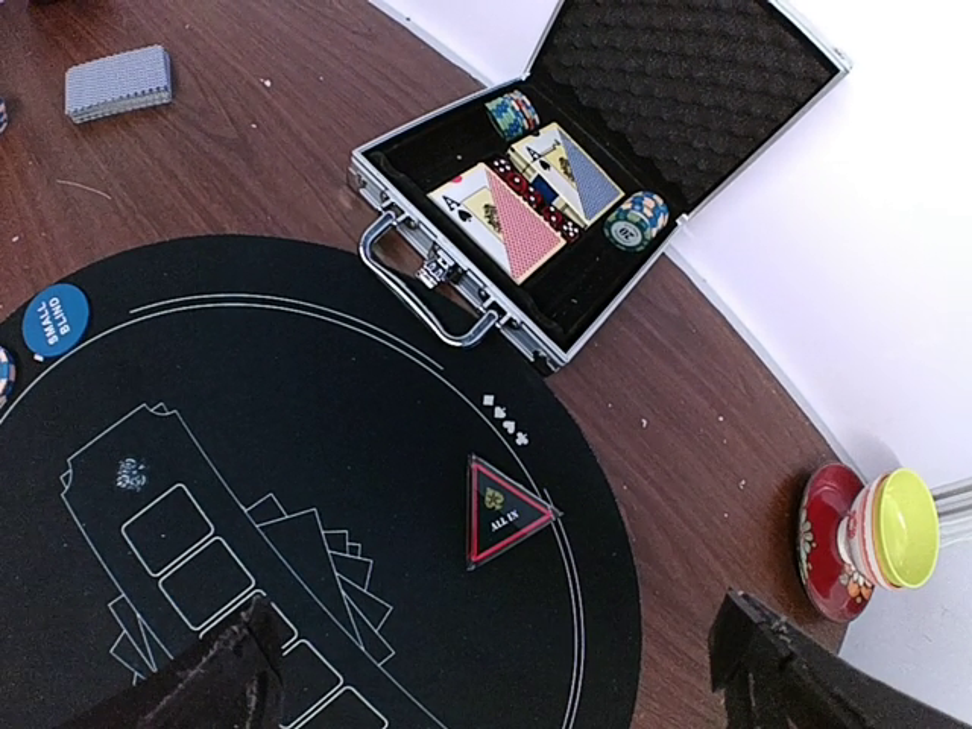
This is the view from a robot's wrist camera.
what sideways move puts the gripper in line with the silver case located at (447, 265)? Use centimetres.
For the silver case located at (447, 265): 3.2 cm left.
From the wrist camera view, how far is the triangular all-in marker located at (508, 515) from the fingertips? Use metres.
0.215 m away.
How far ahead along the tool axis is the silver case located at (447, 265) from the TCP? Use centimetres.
It's 26.1 cm.
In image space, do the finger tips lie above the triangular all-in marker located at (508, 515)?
No.
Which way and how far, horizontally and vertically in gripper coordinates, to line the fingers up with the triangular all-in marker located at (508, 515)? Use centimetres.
To line the gripper up with the triangular all-in marker located at (508, 515) in its own frame, it should move 0.6 cm right and 12.1 cm down.
